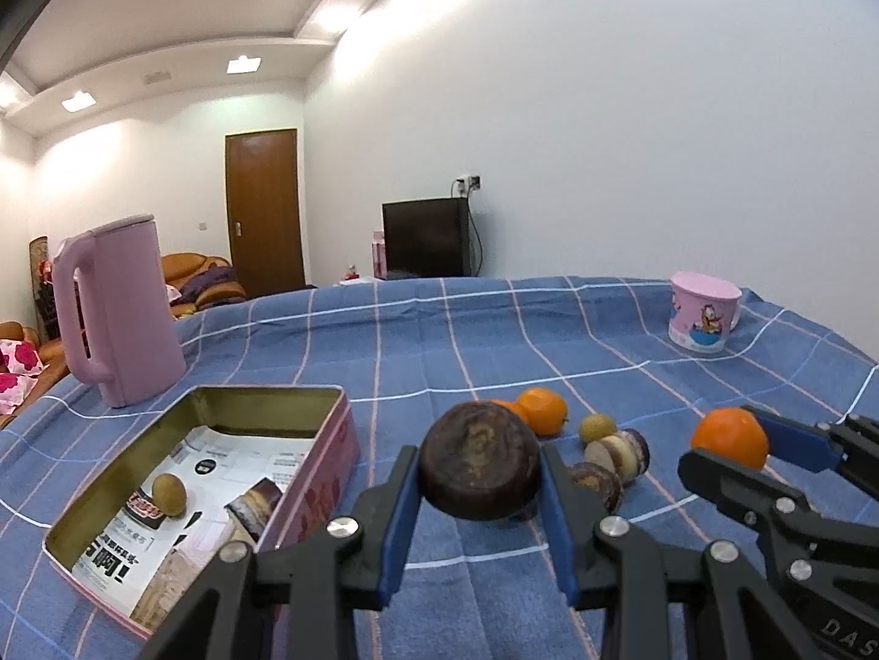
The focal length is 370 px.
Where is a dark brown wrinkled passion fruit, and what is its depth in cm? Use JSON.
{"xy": [480, 461], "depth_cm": 10.4}
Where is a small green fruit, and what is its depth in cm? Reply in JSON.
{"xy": [598, 426], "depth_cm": 24.6}
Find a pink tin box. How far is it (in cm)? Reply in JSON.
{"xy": [333, 451], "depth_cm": 20.3}
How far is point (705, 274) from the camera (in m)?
0.978
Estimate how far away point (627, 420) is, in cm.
28.1
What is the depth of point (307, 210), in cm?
373.0
